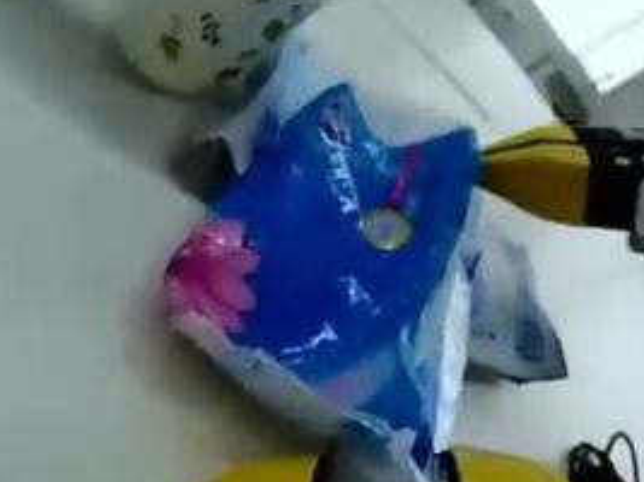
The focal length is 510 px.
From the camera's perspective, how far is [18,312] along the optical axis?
9.5 cm

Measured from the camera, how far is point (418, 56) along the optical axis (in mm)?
424

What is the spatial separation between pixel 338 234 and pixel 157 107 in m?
0.072

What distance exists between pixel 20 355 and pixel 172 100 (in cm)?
10.1

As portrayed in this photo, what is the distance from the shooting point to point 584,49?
9.944 ft

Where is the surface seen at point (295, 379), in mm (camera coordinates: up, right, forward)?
(-33, -6, 118)

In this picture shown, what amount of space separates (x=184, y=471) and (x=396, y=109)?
0.848ft

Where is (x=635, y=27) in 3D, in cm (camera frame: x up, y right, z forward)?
(146.2, 210.0, 278.3)

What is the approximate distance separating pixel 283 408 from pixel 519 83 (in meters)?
0.923

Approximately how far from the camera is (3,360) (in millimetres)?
87

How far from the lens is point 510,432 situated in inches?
8.76

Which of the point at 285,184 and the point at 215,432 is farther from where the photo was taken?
the point at 285,184

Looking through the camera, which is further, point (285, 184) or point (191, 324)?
point (285, 184)

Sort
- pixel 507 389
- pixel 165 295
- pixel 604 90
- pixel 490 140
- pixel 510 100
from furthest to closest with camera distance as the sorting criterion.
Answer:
pixel 604 90 > pixel 510 100 > pixel 490 140 > pixel 507 389 > pixel 165 295

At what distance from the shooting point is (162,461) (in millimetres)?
103

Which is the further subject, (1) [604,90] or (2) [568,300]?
(1) [604,90]

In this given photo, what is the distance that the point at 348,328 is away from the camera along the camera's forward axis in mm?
133

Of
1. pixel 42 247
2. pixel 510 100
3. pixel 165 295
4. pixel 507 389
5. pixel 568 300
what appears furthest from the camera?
pixel 510 100

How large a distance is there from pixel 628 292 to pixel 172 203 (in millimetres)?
821

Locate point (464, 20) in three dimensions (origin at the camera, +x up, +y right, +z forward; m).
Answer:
(0.368, 0.232, 0.773)

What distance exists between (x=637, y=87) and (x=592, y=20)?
800 millimetres

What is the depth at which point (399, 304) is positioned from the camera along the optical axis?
14.1cm

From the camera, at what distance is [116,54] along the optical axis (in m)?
0.152
